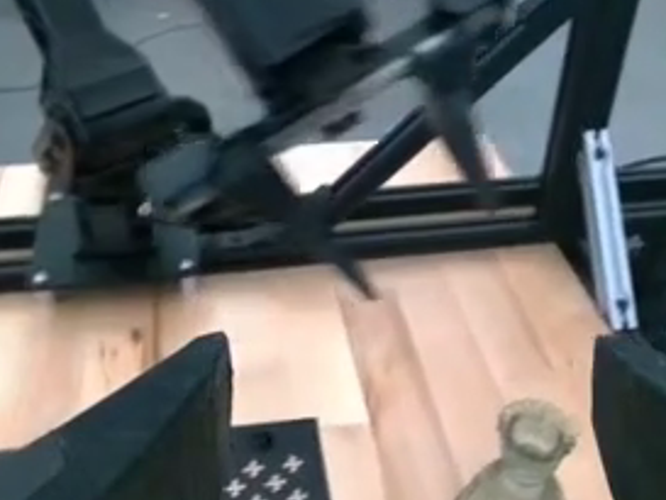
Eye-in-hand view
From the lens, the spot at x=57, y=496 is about 2.6 in away.
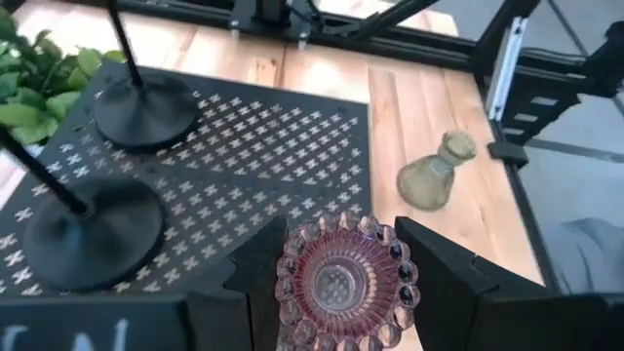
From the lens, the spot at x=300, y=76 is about 18.9 in away.
